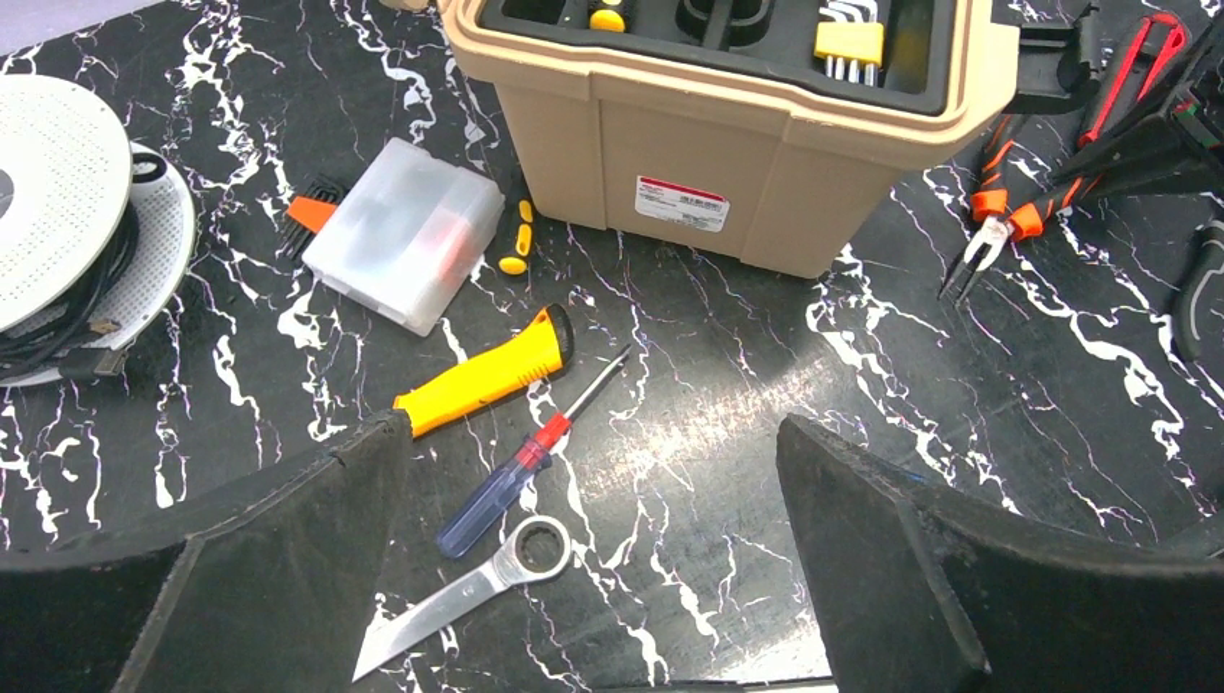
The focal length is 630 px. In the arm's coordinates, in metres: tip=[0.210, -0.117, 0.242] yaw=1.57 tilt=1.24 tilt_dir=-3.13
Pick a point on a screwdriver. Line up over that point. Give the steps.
Screwdriver: pixel (487, 506)
Going straight down, the gripper lands at: (605, 523)
Error right in the picture ≈ -0.067 m
Error up in the picture ≈ 0.008 m
Picture right, in the arm's axes = (cos(yaw), sin(yaw)) = (cos(1.57), sin(1.57)) = (0.001, 1.000)
Picture up, in the arm's axes = (-sin(yaw), cos(yaw)) = (-1.000, 0.001)
Move = error right · picture right + error up · picture up = -0.067 · (0.001, 1.000) + 0.008 · (-1.000, 0.001) = (-0.008, -0.067) m
Goal = tip + move = (0.210, -0.117) + (-0.008, -0.067) = (0.202, -0.184) m
Distance to move = √((-0.008)² + (-0.067)²) = 0.067 m
Lined up before the move (within 0.02 m)? 0.067 ≥ 0.02, so no
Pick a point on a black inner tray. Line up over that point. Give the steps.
Black inner tray: pixel (907, 49)
Going straight down, the gripper lands at: (605, 523)
Error right in the picture ≈ 0.143 m
Error up in the picture ≈ 0.197 m
Picture right, in the arm's axes = (cos(yaw), sin(yaw)) = (cos(1.57), sin(1.57)) = (0.001, 1.000)
Picture up, in the arm's axes = (-sin(yaw), cos(yaw)) = (-1.000, 0.001)
Move = error right · picture right + error up · picture up = 0.143 · (0.001, 1.000) + 0.197 · (-1.000, 0.001) = (-0.197, 0.143) m
Goal = tip + move = (0.210, -0.117) + (-0.197, 0.143) = (0.013, 0.026) m
Distance to move = √((-0.197)² + 0.143²) = 0.243 m
Lined up before the move (within 0.02 m)? 0.243 ≥ 0.02, so no
